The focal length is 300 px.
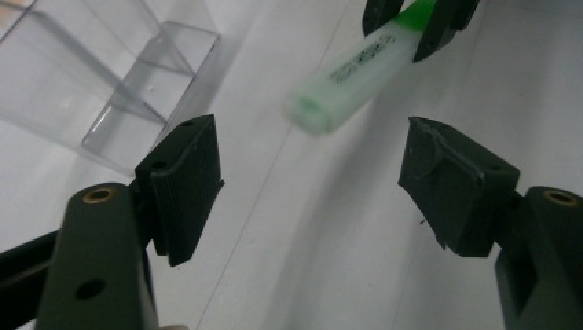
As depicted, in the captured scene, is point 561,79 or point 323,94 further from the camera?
point 561,79

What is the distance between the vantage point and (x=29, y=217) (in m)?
0.203

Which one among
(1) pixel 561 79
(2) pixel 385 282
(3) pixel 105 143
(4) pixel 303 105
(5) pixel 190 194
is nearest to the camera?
(5) pixel 190 194

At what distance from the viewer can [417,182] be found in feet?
0.338

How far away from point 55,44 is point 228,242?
244 mm

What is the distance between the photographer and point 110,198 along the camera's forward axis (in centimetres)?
7.3

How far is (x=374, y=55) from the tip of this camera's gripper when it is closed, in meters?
0.063

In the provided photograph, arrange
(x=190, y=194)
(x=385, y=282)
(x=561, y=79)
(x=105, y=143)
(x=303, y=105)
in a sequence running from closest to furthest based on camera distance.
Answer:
(x=190, y=194)
(x=303, y=105)
(x=385, y=282)
(x=561, y=79)
(x=105, y=143)

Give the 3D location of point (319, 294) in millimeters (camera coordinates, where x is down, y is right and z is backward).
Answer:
(69, 15, -158)

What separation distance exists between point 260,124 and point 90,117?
5.35 inches

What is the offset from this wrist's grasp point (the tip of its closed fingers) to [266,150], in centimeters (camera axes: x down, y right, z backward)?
(-0.5, -2.1, -8.5)

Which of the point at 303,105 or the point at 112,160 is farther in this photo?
the point at 112,160

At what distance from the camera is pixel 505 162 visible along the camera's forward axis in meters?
0.077

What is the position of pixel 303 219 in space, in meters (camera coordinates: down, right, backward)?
(0.031, 0.007, -0.174)

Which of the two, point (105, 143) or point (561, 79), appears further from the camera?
point (105, 143)

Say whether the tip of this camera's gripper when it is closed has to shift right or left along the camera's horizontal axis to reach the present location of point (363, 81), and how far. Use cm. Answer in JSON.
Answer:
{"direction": "right", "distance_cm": 2.6}

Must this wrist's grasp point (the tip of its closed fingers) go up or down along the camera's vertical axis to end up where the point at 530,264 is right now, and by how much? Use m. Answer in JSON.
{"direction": "down", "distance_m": 0.027}

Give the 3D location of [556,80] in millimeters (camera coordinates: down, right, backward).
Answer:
(-51, 158, -177)

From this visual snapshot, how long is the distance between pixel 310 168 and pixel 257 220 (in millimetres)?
45

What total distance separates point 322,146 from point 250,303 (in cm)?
10.0

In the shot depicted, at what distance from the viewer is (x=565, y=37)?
18.5 centimetres

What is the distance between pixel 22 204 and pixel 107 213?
20.3 cm

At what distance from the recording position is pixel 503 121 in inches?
6.84

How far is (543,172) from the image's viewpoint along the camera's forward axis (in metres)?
0.160

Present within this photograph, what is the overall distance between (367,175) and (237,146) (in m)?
0.085

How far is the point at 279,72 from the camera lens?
0.212 m

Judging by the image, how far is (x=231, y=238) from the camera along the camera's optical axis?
6.96 inches
